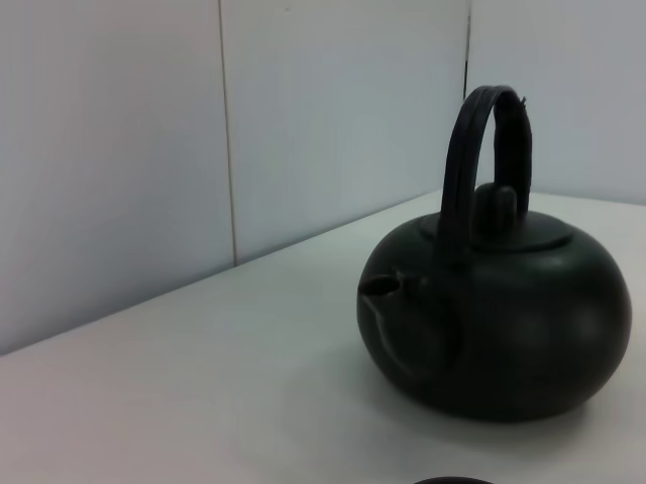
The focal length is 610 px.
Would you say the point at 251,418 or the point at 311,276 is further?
the point at 311,276

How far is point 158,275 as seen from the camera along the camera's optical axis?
476 mm

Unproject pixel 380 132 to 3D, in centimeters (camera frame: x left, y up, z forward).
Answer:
(-6.9, 12.2, 66.9)

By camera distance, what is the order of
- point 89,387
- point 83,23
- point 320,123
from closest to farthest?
1. point 89,387
2. point 83,23
3. point 320,123

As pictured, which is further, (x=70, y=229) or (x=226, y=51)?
(x=226, y=51)

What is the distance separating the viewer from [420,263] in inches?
11.33

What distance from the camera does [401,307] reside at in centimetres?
25.3

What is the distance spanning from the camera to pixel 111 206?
0.43 meters

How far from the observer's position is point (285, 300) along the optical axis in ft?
1.48

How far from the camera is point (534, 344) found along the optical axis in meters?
0.27

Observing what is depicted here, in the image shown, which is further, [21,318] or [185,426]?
[21,318]

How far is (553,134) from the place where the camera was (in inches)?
29.63

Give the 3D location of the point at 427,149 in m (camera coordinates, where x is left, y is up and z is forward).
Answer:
(-0.137, 0.117, 0.757)

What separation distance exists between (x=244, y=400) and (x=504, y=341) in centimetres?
13.8

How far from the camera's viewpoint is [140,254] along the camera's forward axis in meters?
0.46

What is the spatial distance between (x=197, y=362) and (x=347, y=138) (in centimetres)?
33.3

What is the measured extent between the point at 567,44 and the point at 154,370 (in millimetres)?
609

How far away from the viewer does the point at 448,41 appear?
29.43 inches

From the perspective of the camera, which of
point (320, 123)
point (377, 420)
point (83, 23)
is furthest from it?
point (320, 123)

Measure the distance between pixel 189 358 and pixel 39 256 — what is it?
12.2cm

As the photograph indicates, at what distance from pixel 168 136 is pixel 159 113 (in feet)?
0.06

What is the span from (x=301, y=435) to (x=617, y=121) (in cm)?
58.9

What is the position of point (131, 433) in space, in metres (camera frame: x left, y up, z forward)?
(0.089, -0.091, 0.299)
